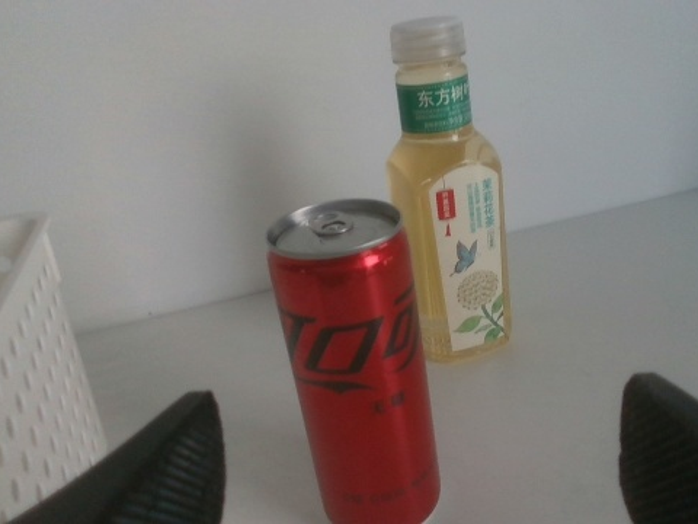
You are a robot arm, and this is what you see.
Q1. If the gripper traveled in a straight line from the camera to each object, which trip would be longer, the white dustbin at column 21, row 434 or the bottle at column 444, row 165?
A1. the bottle

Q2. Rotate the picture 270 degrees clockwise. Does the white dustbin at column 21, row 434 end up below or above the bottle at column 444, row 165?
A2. below

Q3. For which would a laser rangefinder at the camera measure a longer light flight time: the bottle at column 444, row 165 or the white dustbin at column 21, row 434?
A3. the bottle

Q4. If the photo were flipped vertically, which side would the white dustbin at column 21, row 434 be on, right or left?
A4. left

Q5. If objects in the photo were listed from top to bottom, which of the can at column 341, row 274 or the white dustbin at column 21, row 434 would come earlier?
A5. the can

